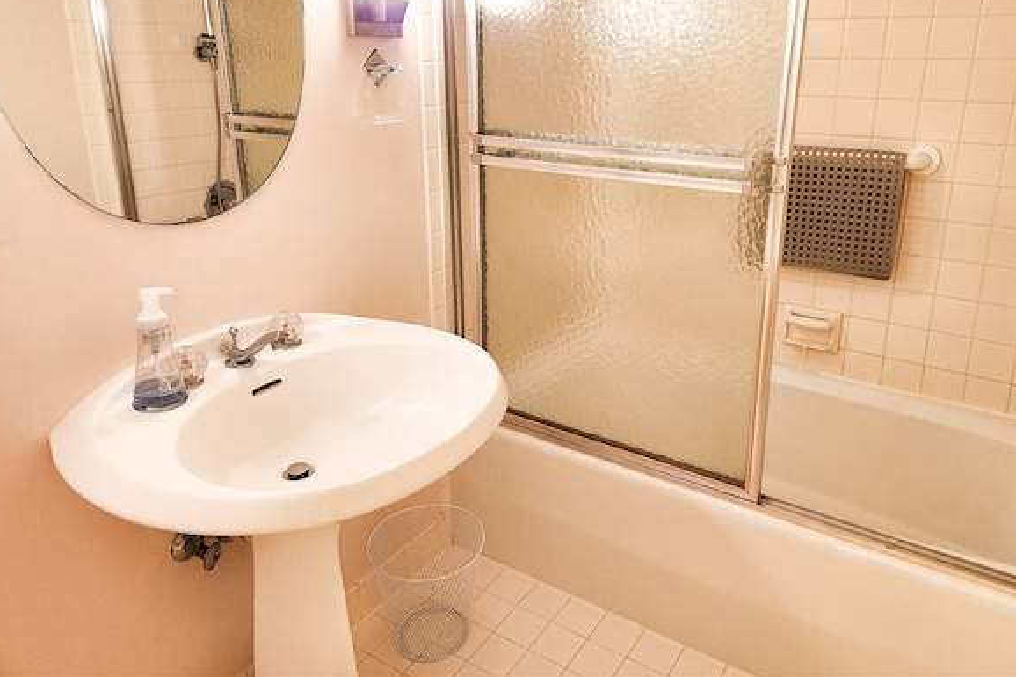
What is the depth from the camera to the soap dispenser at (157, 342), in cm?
108.1
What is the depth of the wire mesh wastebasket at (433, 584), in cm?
169.9
